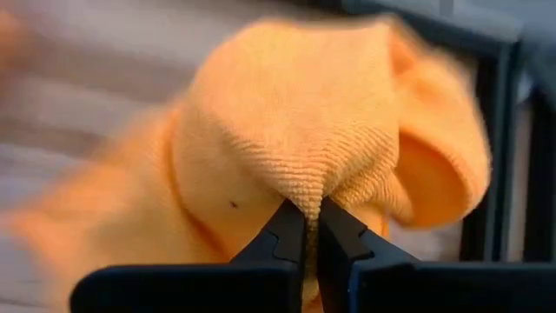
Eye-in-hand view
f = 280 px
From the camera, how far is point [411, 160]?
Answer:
13.2 centimeters
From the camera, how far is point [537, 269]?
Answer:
3.5 centimeters
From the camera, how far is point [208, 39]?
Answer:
19.9 centimeters
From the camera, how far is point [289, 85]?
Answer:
11.6 centimeters
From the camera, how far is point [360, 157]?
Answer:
10.3 centimeters
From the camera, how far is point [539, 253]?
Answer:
20.7 centimeters
